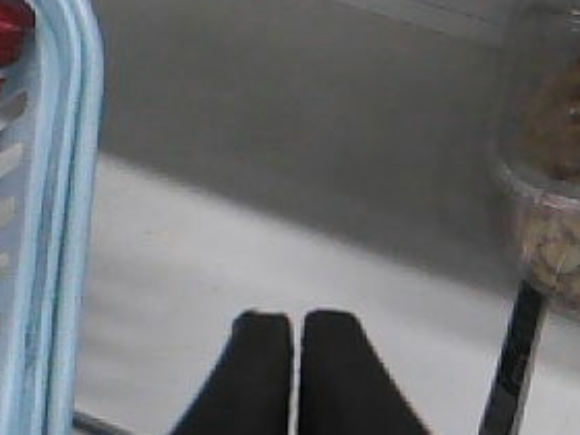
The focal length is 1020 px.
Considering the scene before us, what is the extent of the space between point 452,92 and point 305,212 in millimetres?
145

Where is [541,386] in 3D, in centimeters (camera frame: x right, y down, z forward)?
(11.1, 7.4, 46.1)

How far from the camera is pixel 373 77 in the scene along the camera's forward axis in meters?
0.617

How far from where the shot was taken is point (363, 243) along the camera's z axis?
51.4 cm

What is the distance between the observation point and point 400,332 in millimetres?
476

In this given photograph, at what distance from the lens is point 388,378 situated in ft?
0.335

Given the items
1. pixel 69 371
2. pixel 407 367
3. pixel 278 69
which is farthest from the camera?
pixel 278 69

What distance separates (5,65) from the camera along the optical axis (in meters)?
0.298

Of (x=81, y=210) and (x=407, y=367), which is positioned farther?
(x=407, y=367)

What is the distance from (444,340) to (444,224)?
77 millimetres

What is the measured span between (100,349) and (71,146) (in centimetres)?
19.3

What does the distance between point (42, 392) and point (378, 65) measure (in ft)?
1.321

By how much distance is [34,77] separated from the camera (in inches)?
11.92

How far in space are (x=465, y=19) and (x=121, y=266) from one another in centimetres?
28.5

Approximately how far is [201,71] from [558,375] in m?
0.270

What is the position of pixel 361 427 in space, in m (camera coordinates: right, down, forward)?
(0.006, 0.018, 0.091)

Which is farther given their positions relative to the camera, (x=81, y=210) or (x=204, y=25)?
(x=204, y=25)

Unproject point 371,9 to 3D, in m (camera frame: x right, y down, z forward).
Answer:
(0.054, -0.136, 0.664)

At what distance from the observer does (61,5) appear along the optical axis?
11.22 inches

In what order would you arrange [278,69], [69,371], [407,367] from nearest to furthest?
[69,371]
[407,367]
[278,69]

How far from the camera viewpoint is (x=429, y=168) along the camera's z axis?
56.1 centimetres

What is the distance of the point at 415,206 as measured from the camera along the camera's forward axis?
0.538 m

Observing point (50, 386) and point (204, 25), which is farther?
point (204, 25)
